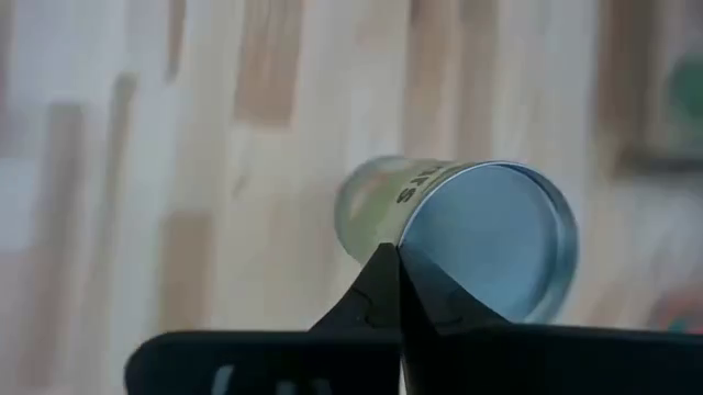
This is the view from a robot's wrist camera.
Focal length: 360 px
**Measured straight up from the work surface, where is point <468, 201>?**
0.161 m

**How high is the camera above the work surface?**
0.288 m

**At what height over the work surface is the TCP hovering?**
0.180 m

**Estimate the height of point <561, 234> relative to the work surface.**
0.159 m

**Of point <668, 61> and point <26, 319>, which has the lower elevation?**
point <26, 319>

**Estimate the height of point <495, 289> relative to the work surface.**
0.156 m

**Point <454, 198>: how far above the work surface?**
0.161 m

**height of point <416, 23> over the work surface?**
0.000 m

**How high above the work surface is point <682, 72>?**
0.027 m

